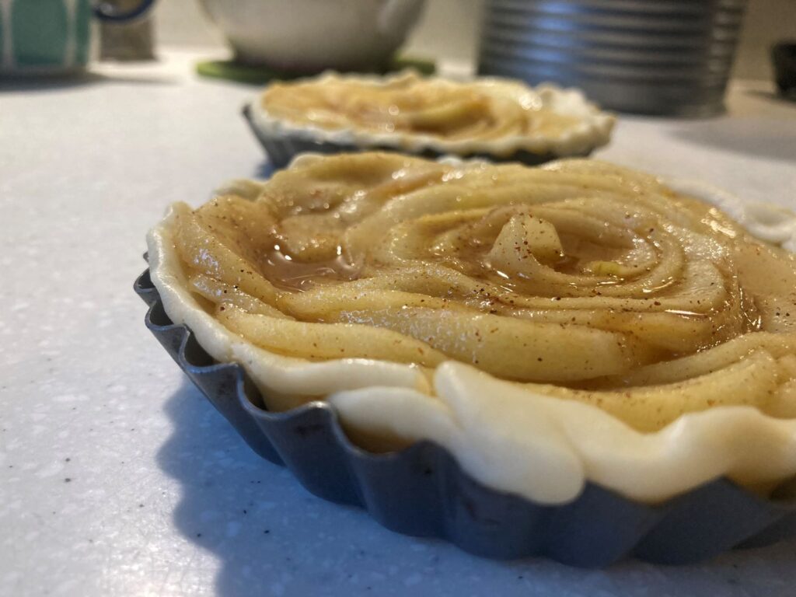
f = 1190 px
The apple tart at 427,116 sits 409 millimeters from the camera.
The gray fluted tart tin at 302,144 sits 373 millimeters from the camera.
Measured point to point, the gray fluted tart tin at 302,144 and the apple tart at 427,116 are 55 millimeters apart.
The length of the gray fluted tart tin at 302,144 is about 104 millimeters.
